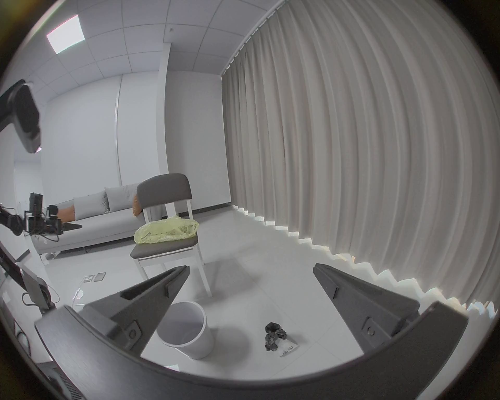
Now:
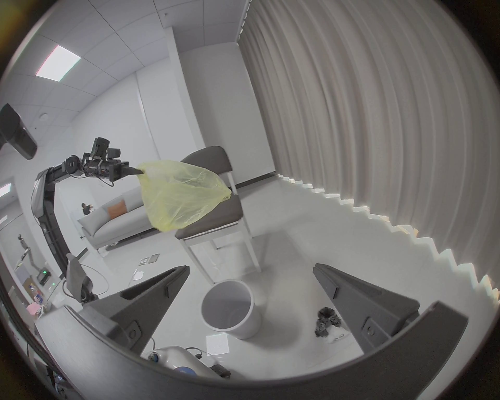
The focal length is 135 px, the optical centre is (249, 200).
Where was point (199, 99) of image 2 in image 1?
[172, 120]
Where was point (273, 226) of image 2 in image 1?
[224, 254]
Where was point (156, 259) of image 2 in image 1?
[102, 278]
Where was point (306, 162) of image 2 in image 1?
[260, 197]
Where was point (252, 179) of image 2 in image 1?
[208, 207]
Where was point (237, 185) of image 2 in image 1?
[193, 211]
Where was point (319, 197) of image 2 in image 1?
[269, 229]
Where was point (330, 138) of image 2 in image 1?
[282, 179]
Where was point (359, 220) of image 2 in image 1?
[303, 250]
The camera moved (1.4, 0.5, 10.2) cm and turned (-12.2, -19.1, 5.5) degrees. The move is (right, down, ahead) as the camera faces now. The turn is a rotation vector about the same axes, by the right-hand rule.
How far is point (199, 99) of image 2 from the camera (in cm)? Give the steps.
In image 1: (172, 120)
Lens distortion: too large to triangulate
Depth by eye ≈ 196.2 cm
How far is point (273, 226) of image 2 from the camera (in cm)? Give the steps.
In image 1: (224, 254)
Lens distortion: small
Without the rotation = (224, 254) rotated by (12.2, 19.1, -5.5) degrees = (273, 223)
Parallax in y = 223 − 226 = -3 px, too small to triangulate
Depth by eye ≈ 121.3 cm
